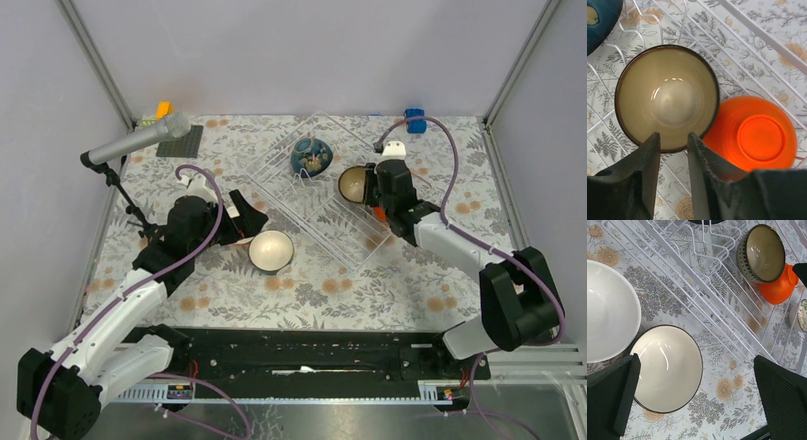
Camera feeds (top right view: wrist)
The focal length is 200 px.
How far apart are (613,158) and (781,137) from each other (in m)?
0.214

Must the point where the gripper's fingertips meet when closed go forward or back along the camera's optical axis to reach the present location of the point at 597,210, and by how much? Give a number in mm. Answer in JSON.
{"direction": "back", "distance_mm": 110}

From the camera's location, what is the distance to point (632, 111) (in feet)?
0.695

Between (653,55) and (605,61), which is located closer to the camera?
(653,55)

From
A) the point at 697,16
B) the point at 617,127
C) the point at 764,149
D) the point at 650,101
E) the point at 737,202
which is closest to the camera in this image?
the point at 737,202

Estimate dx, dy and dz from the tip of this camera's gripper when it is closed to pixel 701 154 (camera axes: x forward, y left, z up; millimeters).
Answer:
(-50, -20, -2)

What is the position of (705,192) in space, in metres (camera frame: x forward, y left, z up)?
(0.062, -0.003, -0.026)

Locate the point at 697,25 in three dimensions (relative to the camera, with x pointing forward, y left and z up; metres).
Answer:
(0.311, 0.001, 0.132)

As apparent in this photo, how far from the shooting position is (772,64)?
30.4 cm

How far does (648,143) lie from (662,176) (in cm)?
16.7

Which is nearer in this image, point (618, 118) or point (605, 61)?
point (618, 118)

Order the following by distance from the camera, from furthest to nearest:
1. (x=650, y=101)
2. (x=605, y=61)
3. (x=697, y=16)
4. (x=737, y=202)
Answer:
(x=697, y=16) → (x=605, y=61) → (x=650, y=101) → (x=737, y=202)

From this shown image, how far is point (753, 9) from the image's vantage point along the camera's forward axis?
0.323 m

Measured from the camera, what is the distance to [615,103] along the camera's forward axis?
0.201 metres

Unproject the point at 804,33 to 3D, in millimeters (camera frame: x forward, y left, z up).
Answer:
(316, -160, 114)

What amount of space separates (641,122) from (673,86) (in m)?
0.055

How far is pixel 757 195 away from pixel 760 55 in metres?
0.301

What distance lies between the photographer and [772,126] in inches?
7.95

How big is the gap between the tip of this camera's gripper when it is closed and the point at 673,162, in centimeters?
13.3

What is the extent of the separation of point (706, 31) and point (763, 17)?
0.091m

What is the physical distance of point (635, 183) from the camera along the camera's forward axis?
0.199 ft

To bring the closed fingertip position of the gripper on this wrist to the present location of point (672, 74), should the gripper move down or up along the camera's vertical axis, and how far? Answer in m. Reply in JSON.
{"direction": "up", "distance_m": 0.060}

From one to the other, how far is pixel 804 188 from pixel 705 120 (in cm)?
17.4

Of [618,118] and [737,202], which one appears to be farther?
[618,118]

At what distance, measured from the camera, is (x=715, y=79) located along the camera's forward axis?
0.200 metres

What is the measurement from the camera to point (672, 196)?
0.854 feet

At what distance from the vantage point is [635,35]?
1.014ft
